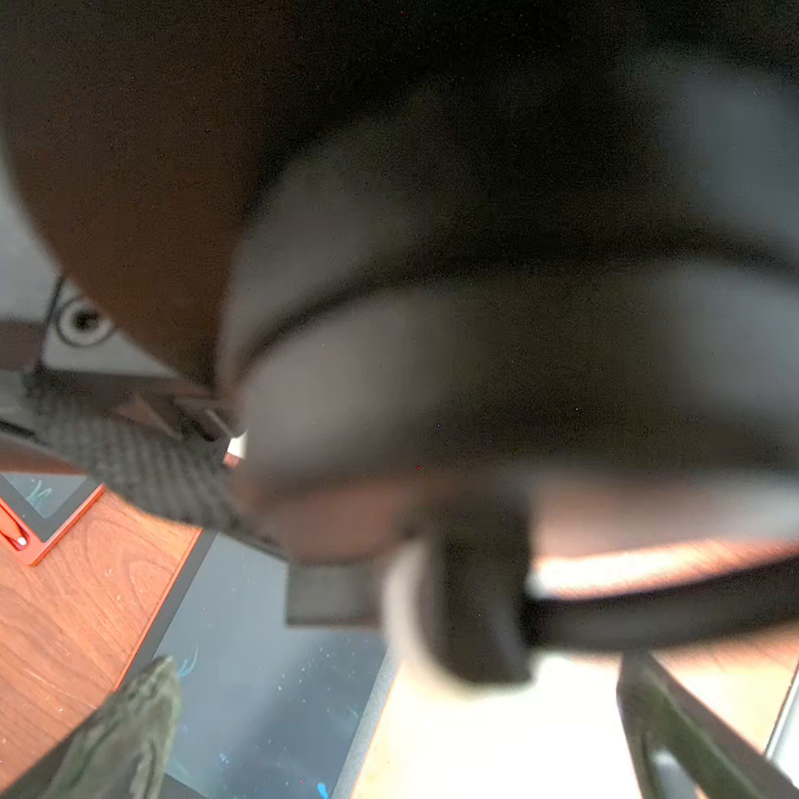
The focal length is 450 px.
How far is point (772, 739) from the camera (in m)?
0.236
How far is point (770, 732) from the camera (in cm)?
23.8
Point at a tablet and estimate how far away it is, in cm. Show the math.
Pixel: (285, 692)
Edges: (141, 642), (367, 747)
Size in the image = sqrt((367 - 141)^2 + (747 - 642)^2) = 249 px
Real size: about 13.8 cm
Distance from the camera = focal length * real size / size in the image = 450 * 13.8 / 249 = 24.9 cm
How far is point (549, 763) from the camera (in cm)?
23.5
